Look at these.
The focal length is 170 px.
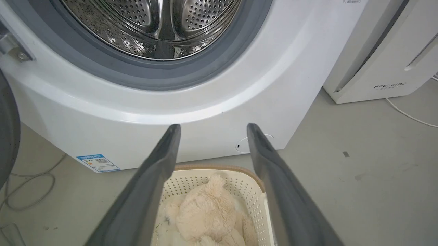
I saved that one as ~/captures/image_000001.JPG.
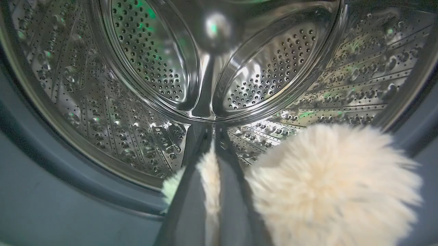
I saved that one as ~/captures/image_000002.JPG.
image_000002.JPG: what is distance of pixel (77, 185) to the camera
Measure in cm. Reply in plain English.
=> Roughly 14.3 cm.
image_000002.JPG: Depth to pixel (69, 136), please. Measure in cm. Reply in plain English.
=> It's 15.2 cm away.
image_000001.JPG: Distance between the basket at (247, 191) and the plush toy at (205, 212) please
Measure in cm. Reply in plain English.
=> It's about 11.1 cm.
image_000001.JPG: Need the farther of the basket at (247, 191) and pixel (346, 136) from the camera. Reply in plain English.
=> Pixel (346, 136) sits farther back.
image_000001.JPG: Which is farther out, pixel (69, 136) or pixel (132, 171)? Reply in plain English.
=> Pixel (132, 171) is the more distant one.
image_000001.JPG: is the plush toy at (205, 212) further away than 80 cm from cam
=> No
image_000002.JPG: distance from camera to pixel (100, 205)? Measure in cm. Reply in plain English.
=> The depth is 14.8 cm.
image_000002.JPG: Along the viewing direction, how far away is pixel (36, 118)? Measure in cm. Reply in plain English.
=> I'd say 12.8 cm.
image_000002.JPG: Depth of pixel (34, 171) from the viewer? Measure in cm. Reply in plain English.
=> I'd estimate 11.6 cm.
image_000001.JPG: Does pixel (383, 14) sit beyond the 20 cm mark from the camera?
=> Yes
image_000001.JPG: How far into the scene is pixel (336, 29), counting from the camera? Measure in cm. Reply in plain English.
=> It's about 24.5 cm away.
